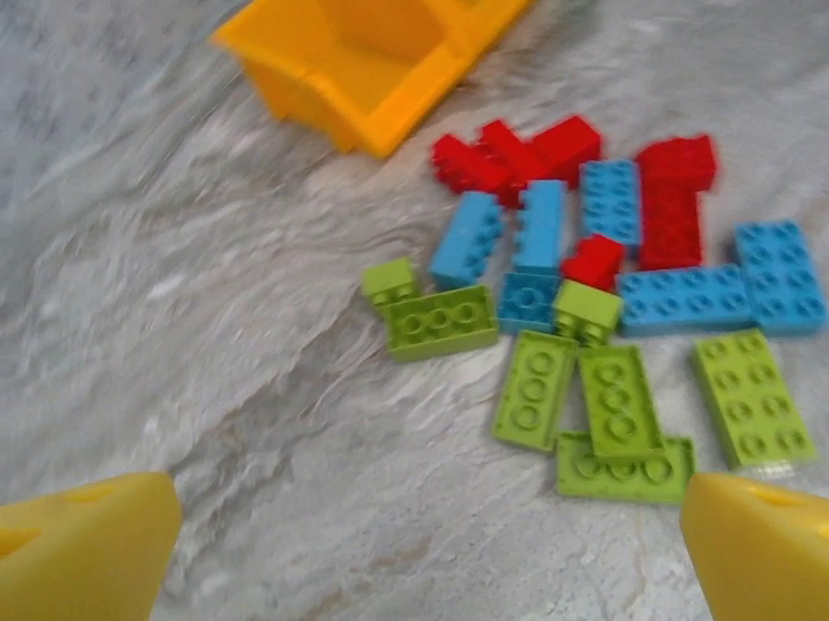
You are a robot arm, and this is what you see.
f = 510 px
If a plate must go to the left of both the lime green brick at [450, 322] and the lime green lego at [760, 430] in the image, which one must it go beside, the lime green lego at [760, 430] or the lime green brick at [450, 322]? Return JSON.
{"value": "the lime green brick"}
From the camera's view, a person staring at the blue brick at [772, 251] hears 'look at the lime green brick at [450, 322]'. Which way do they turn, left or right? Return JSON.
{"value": "left"}
